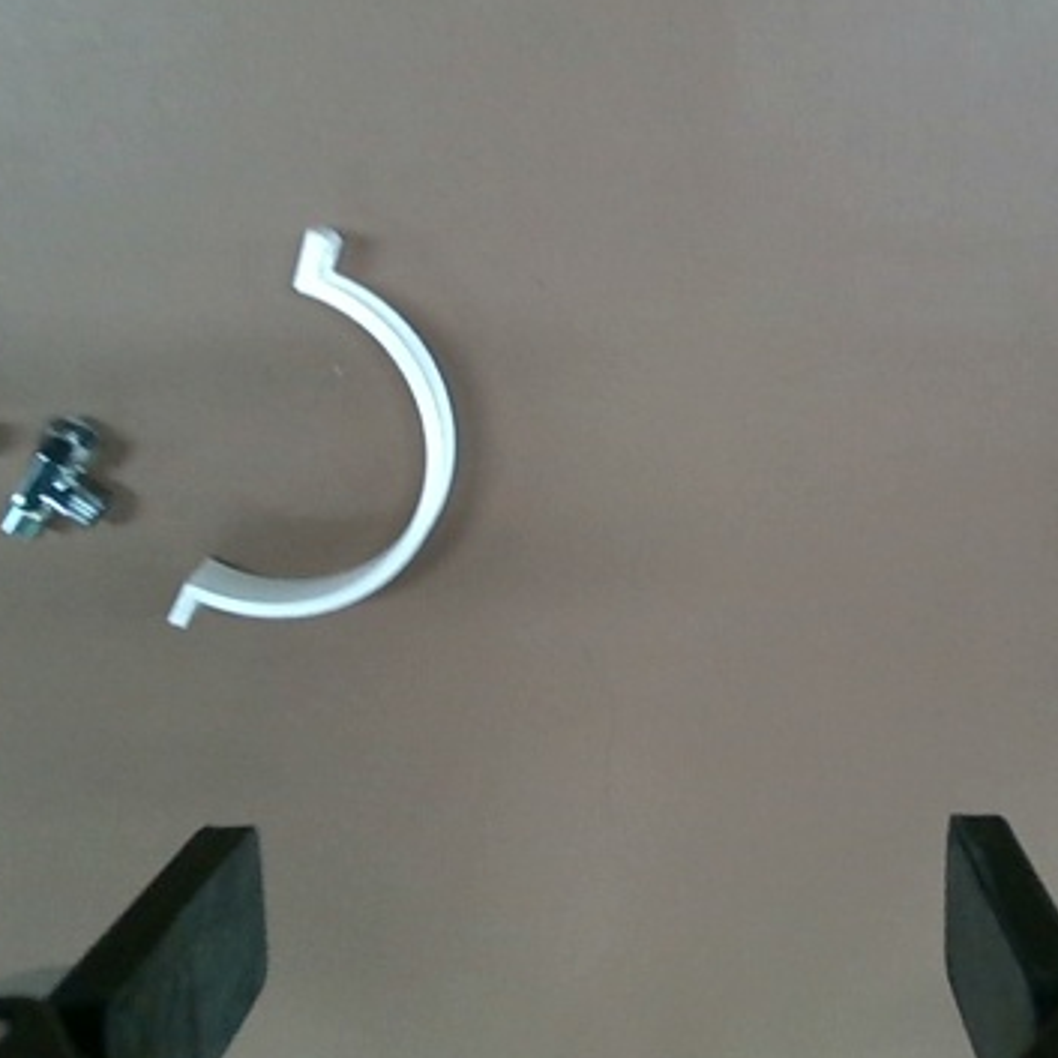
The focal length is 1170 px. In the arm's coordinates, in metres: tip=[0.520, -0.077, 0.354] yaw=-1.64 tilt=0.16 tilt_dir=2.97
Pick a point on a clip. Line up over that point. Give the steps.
Clip: pixel (439, 448)
Spot straight below the gripper: (673, 343)
Offset right in the picture ≈ -0.104 m
Offset up in the picture ≈ -0.042 m
Picture right, in the arm's axes = (cos(yaw), sin(yaw)) = (cos(-1.64), sin(-1.64)) = (-0.069, -0.998)
Picture up, in the arm's axes = (-sin(yaw), cos(yaw)) = (0.998, -0.069)
Move = offset right × picture right + offset up × picture up = -0.104 × (-0.069, -0.998) + (-0.042) × (0.998, -0.069) = (-0.035, 0.107) m
Goal = tip + move = (0.520, -0.077) + (-0.035, 0.107) = (0.485, 0.030) m
Length of the move = √((-0.035)² + 0.107²) = 0.113 m
Lined up already (within 0.02 m)? 0.113 ≥ 0.02, so no
